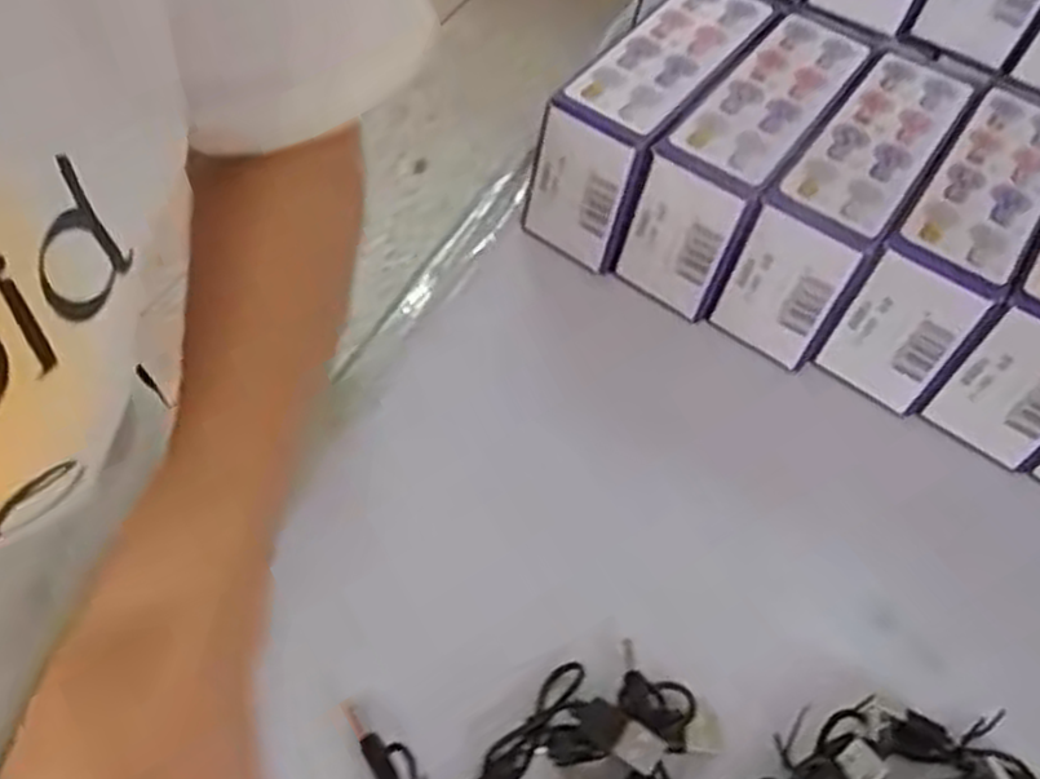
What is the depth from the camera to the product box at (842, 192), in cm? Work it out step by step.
Opposite edges: (925, 64), (745, 343)
Physical span parallel to the image plane ≈ 14.7 cm
Apparent span = √((925 - 745)² + (343 - 64)²) = 332 px
Focal length ≈ 1000 px
Distance = focal length · physical span / apparent span = 1000 · 14.7 / 332 = 44.3 cm
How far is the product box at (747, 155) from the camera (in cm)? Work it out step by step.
Opposite edges: (817, 20), (643, 293)
Physical span parallel to the image plane ≈ 14.7 cm
Apparent span = √((817 - 643)² + (293 - 20)²) = 324 px
Distance = focal length · physical span / apparent span = 1000 · 14.7 / 324 = 45.4 cm
